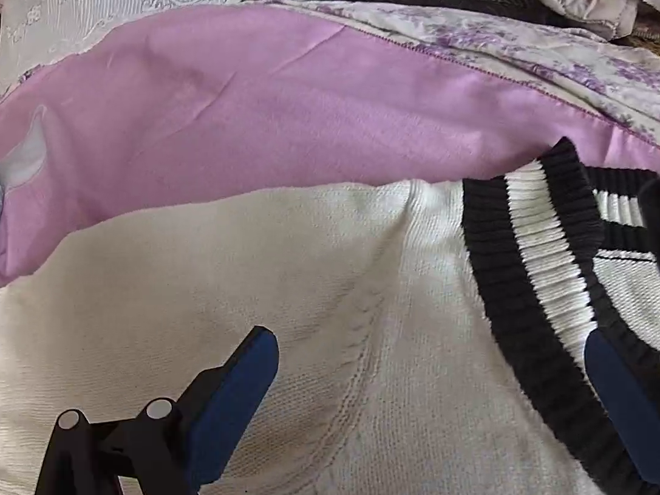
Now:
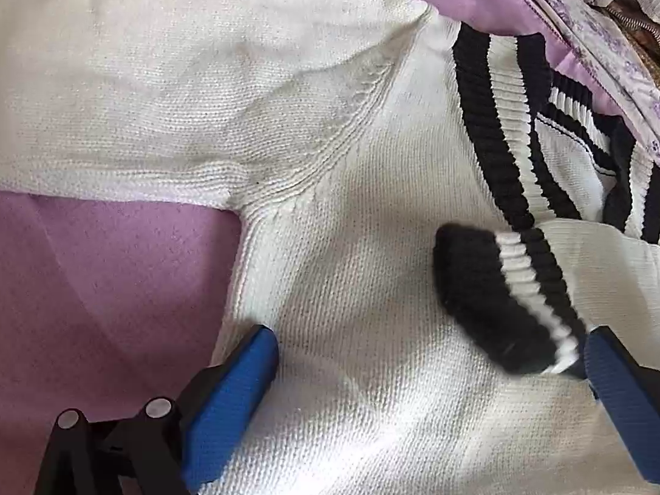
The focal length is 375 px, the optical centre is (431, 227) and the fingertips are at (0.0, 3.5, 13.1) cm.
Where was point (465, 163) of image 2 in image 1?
[505, 399]
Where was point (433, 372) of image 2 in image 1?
out of view
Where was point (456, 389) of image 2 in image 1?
out of view
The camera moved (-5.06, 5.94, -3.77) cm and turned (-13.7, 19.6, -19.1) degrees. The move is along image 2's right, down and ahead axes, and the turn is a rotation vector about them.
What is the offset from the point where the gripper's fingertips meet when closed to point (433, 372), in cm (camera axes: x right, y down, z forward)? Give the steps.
In image 1: out of view, so can't triangulate
Estimated depth ≈ 11.9 cm
Right of the camera ≈ 0.1 cm
Down from the camera ≈ 4.9 cm
Offset = (right, down, depth) - fingertips = (0.1, 4.9, 11.9) - (0.0, 3.5, 13.1) = (0.1, 1.4, -1.2) cm
If I closed now, would that point be between the fingertips? maybe
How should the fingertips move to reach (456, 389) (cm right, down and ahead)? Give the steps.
In image 1: out of view, so can't triangulate
Estimated depth ≈ 12.2 cm
Right of the camera ≈ 0.9 cm
Down from the camera ≈ 5.6 cm
Offset = (right, down, depth) - fingertips = (0.9, 5.6, 12.2) - (0.0, 3.5, 13.1) = (0.9, 2.1, -0.9) cm
If I closed now, would that point be between the fingertips? no
